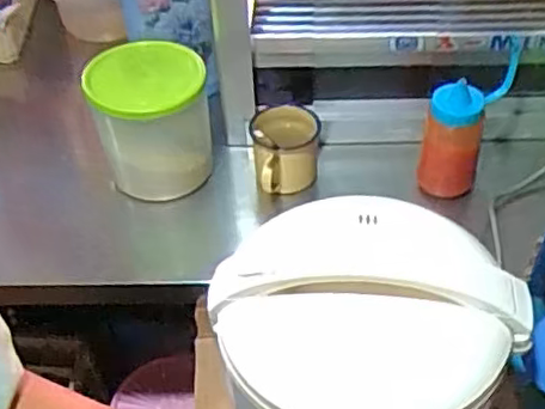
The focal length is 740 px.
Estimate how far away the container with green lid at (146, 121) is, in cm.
90.0
